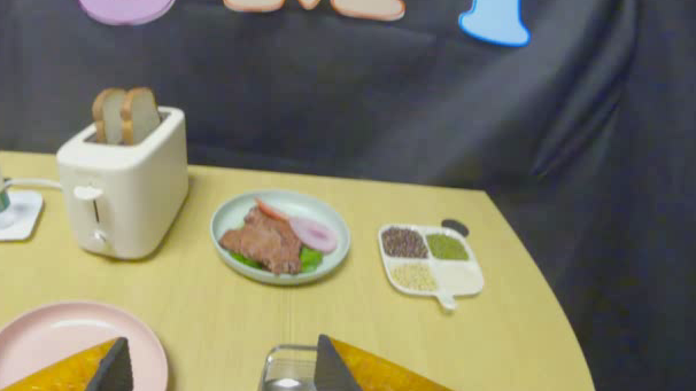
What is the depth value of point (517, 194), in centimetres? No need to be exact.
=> Estimated at 79cm.
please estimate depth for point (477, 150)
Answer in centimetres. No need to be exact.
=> Depth: 76cm.
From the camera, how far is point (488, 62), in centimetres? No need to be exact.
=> Somewhere near 66cm.
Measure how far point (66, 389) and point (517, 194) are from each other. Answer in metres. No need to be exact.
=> roughly 0.86m
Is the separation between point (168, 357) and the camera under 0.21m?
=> no
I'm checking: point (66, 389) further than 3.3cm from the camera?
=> yes
